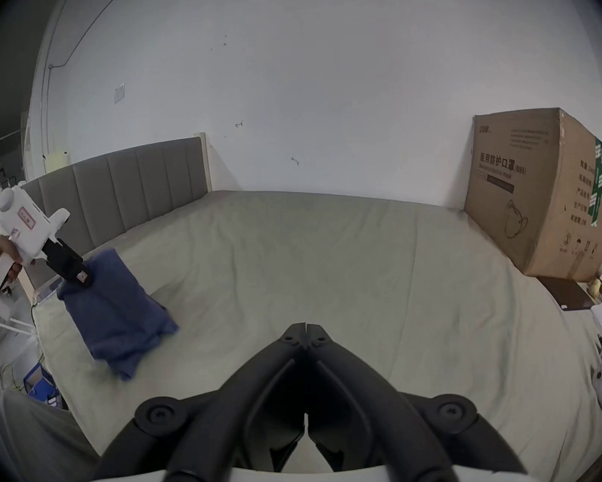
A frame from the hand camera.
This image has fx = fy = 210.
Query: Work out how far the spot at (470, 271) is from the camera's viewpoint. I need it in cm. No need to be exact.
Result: The depth is 43 cm.
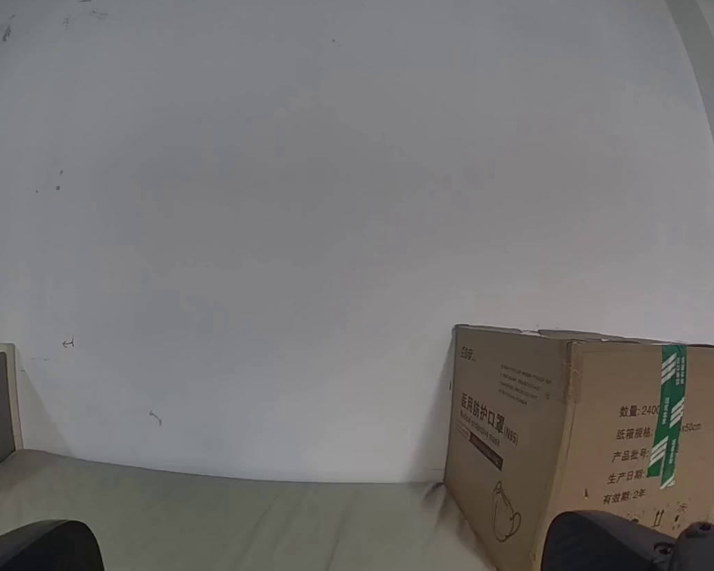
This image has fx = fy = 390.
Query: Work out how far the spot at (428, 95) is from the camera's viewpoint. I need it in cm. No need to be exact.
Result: The depth is 123 cm.
